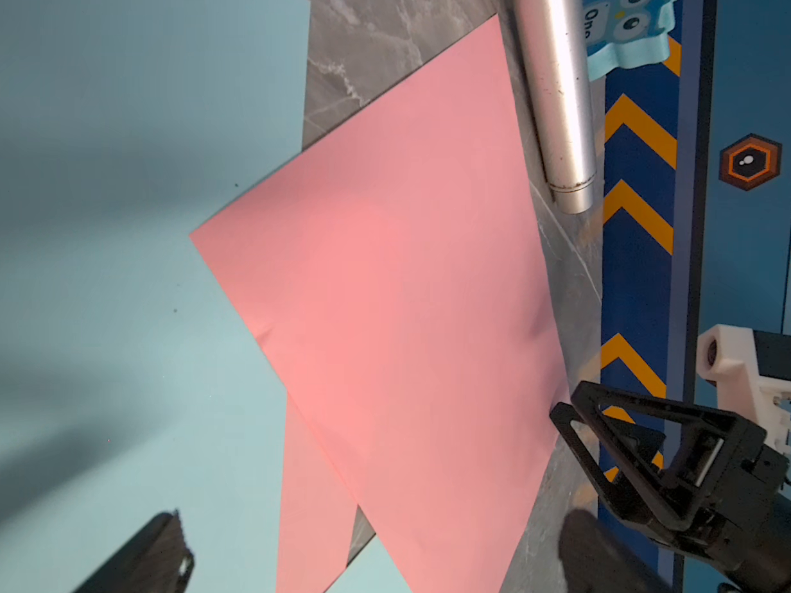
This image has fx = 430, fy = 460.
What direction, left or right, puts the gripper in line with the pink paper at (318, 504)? That's left.
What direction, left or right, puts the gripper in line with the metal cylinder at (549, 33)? That's right.
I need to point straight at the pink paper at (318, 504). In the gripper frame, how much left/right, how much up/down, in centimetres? It's 2.2 centimetres left and 5.2 centimetres down.
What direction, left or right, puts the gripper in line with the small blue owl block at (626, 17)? That's right.
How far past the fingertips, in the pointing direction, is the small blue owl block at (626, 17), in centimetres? About 23.4 centimetres along the axis.
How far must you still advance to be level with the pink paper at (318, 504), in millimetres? I'd say 49 millimetres.
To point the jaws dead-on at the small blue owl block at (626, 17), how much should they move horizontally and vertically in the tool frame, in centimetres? Shift 14.9 centimetres right and 10.8 centimetres up.
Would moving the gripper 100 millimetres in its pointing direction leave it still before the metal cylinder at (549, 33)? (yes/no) Yes
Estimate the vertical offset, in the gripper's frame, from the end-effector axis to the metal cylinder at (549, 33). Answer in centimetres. Move the gripper 9.9 centimetres up.
